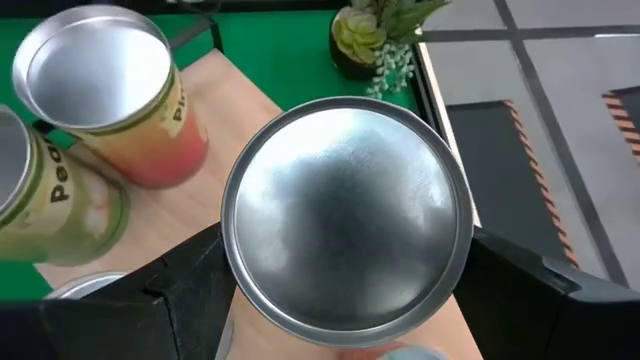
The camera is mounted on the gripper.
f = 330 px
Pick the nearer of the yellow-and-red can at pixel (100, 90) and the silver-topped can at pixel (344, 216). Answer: the silver-topped can
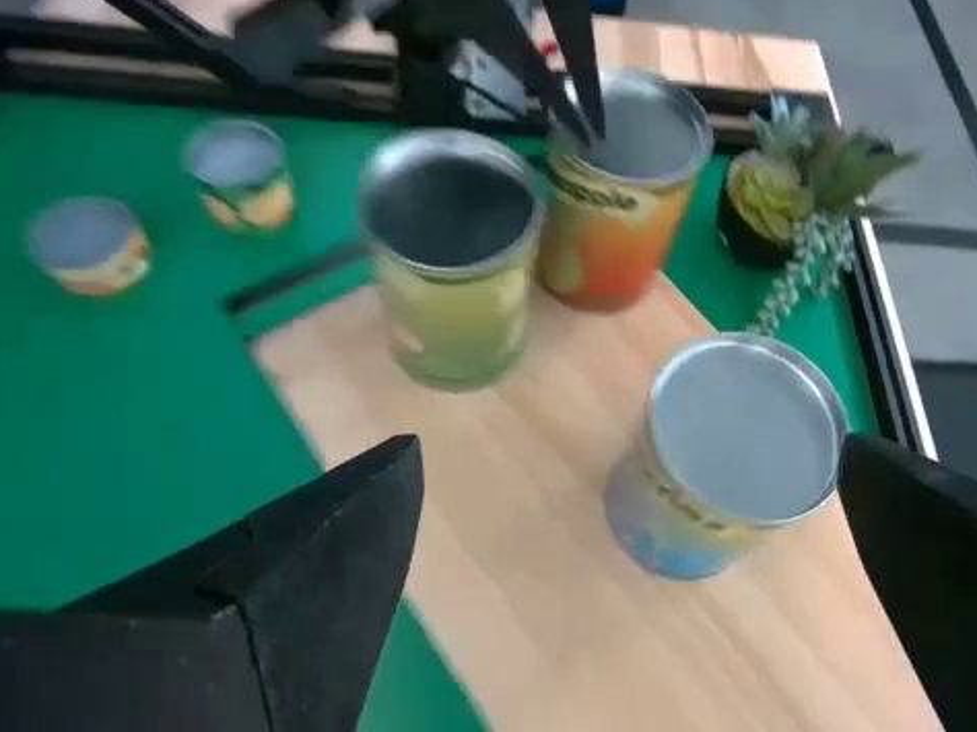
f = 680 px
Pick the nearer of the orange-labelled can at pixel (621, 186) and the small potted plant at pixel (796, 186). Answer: the orange-labelled can
